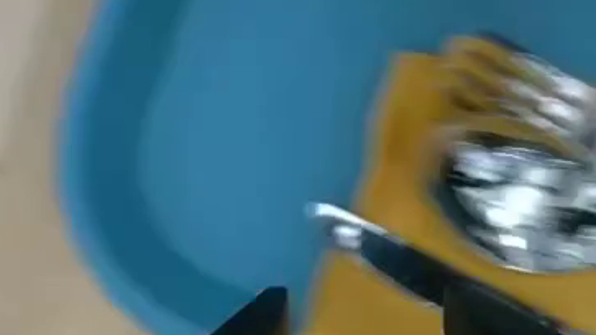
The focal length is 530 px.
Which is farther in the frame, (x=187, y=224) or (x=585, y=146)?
(x=187, y=224)

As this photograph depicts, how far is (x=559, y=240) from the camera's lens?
157 millimetres

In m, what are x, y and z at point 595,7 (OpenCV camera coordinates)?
(0.091, -0.049, 0.164)

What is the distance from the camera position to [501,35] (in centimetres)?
16.9

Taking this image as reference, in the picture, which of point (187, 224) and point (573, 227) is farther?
point (187, 224)

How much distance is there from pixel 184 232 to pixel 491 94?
0.112 metres

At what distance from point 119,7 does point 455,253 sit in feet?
0.454

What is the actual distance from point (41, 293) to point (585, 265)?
189 millimetres

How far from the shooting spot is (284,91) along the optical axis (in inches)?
7.17

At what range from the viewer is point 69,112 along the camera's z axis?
183mm

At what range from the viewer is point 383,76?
17.6cm

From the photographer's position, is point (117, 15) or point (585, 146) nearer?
point (585, 146)

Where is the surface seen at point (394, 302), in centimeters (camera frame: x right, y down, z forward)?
(3.1, 4.3, 16.7)

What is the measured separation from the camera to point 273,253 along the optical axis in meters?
0.180

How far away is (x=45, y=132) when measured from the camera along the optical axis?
20.1cm

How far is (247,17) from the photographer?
18.6 centimetres

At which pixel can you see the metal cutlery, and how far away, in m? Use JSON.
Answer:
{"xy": [555, 196], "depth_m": 0.158}

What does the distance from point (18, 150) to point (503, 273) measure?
17.8 centimetres
